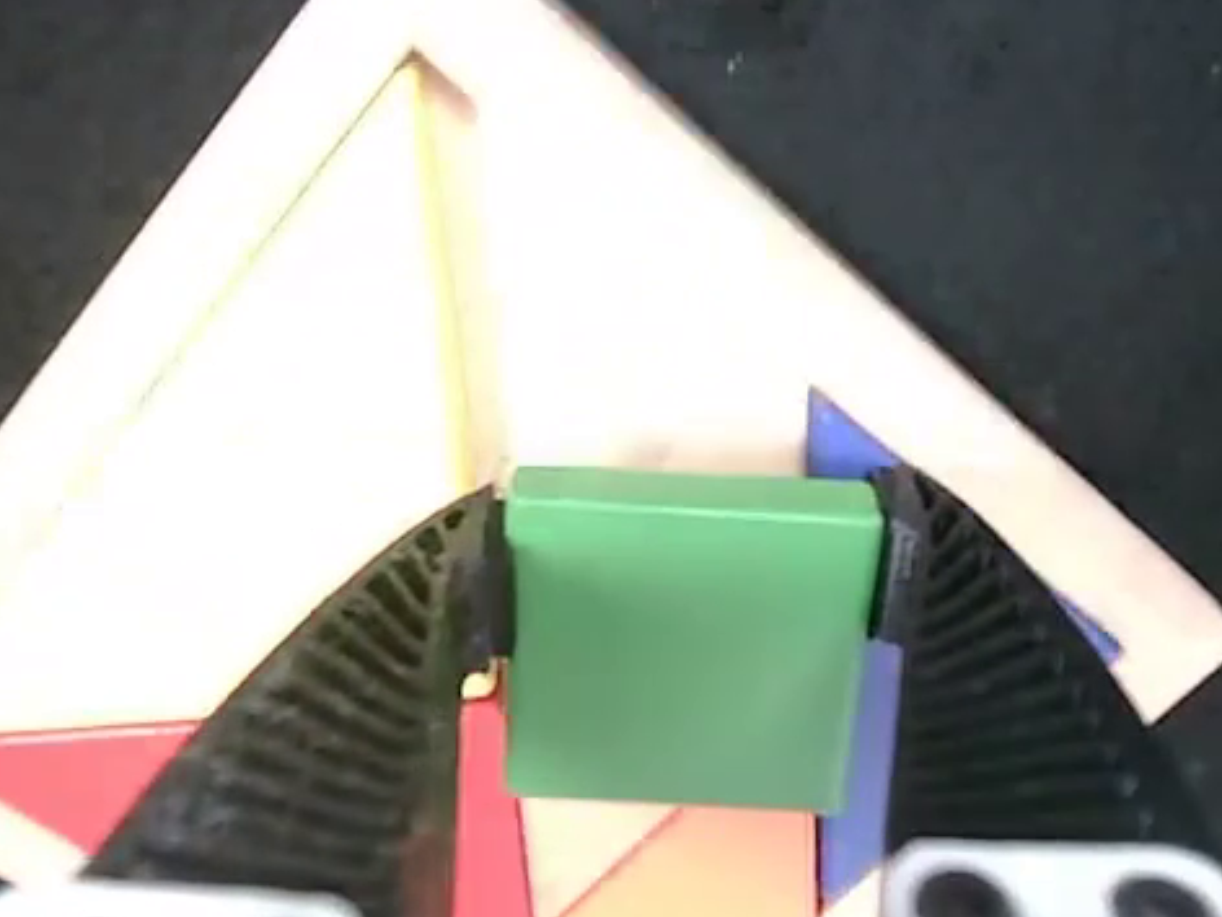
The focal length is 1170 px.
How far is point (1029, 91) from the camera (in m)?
0.122
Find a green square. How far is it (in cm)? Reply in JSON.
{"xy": [684, 656], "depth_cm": 12.6}
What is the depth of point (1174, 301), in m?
0.131
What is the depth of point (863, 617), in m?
0.124
